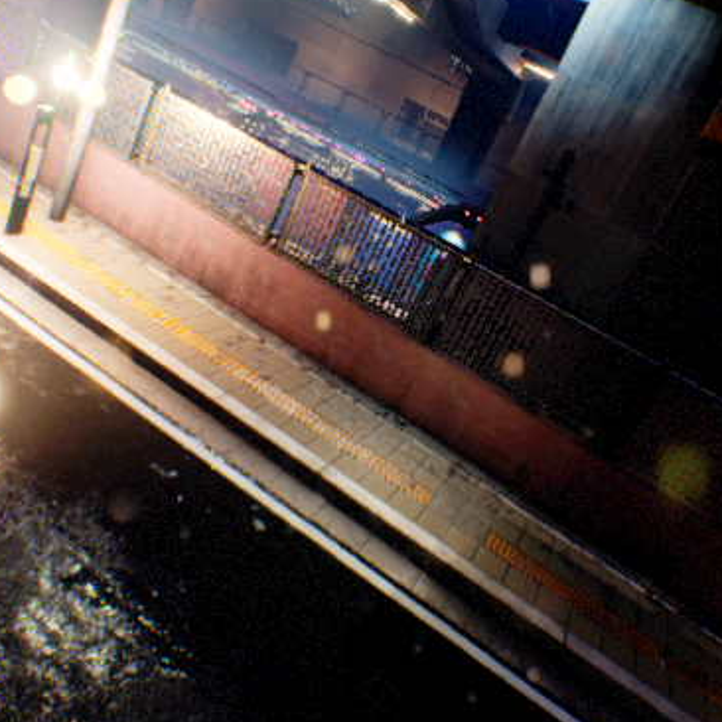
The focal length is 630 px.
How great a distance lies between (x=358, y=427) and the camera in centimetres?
763

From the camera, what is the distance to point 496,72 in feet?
112

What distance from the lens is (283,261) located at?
8.50m

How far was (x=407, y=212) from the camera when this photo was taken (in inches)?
1237

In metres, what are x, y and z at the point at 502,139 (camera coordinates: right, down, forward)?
(11.48, -17.93, 48.56)

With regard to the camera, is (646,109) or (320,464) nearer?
(320,464)

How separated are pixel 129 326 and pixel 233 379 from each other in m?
1.35

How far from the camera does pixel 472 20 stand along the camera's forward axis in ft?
81.7

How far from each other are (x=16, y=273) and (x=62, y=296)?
0.73 metres

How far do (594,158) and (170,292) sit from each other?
504 inches

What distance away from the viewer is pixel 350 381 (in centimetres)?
843

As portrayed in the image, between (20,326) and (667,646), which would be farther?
(20,326)

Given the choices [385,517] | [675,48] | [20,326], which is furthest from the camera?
[675,48]

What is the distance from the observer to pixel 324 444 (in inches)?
276

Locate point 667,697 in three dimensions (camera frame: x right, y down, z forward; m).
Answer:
(2.77, 2.99, 5.73)

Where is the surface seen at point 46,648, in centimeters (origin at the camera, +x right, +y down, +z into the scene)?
(-189, 173, 424)

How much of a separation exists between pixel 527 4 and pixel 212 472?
90.8ft

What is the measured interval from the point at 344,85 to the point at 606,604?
53564 millimetres

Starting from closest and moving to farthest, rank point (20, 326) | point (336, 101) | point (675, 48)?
point (20, 326) → point (675, 48) → point (336, 101)

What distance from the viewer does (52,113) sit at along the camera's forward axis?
7.63m

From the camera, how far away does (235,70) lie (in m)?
34.0

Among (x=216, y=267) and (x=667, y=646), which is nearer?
(x=667, y=646)

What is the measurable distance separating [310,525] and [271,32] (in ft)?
199
